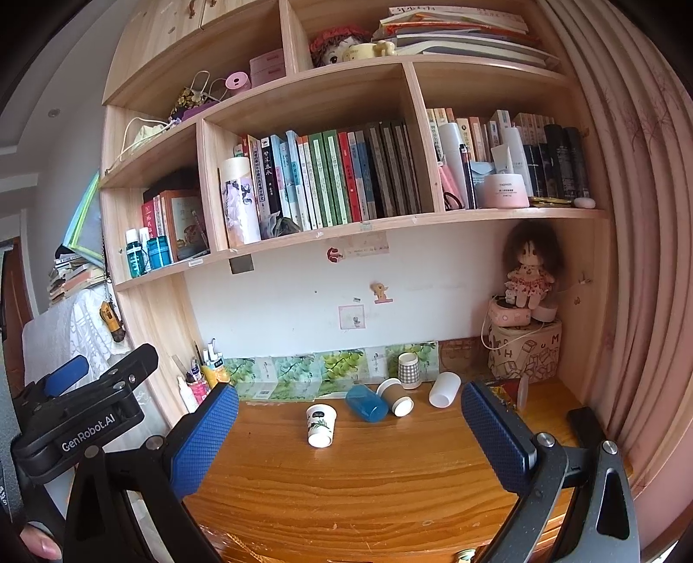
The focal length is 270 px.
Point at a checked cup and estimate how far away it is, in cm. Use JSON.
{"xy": [409, 370], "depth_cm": 69.7}
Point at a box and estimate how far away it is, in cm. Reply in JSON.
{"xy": [526, 345], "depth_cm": 56.5}
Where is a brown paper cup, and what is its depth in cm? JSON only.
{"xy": [395, 396], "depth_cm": 60.9}
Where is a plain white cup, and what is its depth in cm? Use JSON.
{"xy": [444, 389], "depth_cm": 60.0}
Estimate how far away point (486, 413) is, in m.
0.085
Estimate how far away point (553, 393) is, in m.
0.523
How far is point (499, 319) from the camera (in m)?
0.604
